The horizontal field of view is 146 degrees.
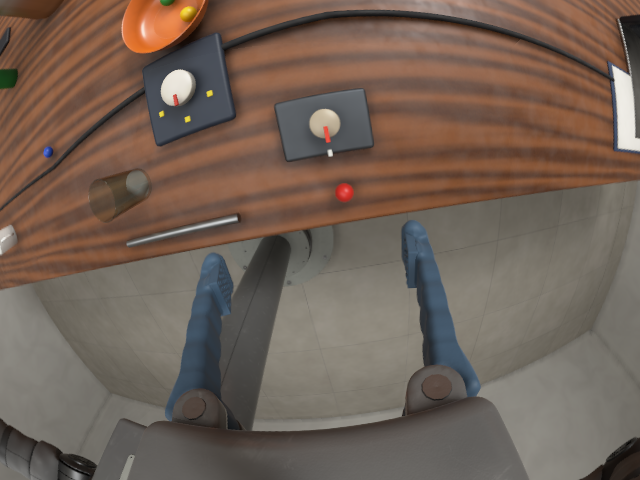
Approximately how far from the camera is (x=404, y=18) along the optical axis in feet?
0.907

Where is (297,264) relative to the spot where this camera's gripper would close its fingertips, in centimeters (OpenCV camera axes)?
(-9.9, 10.2, 98.4)

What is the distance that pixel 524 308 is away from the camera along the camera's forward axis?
1491 millimetres

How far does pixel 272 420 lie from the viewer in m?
2.086

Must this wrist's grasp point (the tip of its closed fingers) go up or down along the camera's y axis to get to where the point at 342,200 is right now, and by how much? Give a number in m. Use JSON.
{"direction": "up", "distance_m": 0.072}

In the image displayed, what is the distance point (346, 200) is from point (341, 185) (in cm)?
2.4

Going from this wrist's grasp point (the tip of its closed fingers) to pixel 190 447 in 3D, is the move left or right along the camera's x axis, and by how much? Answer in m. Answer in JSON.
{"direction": "left", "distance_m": 0.027}

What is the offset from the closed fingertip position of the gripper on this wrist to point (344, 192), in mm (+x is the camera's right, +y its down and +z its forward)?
(42, -83, 198)

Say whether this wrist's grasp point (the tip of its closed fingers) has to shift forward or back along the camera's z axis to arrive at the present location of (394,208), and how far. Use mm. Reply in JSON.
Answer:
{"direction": "forward", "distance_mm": 236}

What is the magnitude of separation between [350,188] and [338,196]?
2.2cm

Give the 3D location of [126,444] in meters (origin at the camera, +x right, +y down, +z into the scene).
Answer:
(-0.327, 0.345, 0.231)

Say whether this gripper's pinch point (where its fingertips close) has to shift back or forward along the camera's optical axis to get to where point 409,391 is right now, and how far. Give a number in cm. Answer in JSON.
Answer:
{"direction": "back", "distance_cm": 11.6}

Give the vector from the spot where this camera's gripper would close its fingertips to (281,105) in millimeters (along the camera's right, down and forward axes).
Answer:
(-52, -210, 157)

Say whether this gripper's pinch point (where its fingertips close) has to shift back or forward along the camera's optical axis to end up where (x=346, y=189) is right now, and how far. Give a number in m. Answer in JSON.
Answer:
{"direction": "forward", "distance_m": 0.198}

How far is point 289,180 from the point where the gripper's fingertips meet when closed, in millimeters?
248

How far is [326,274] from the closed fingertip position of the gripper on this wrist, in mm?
1183

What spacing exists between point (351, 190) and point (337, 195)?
0.023 metres

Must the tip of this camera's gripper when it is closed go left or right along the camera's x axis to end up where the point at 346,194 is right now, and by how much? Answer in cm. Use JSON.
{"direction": "right", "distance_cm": 4.5}

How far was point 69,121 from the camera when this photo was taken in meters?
0.322

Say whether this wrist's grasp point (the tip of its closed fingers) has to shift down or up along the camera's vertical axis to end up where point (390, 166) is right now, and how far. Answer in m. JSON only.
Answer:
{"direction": "up", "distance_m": 0.130}
